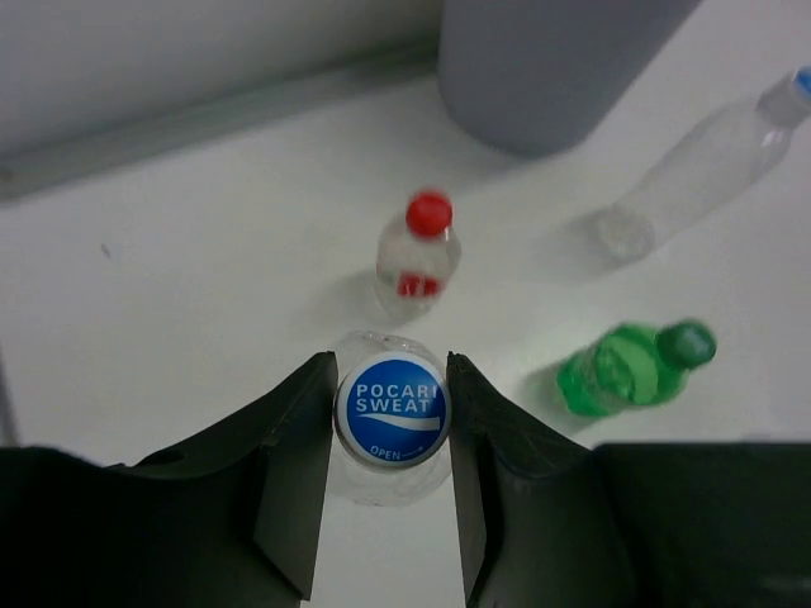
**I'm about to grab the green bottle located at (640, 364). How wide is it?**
5.9 cm

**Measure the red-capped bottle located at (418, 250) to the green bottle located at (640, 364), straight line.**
17.0 cm

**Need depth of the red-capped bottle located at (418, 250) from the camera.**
34.2 cm

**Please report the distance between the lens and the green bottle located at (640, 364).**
33.6 cm

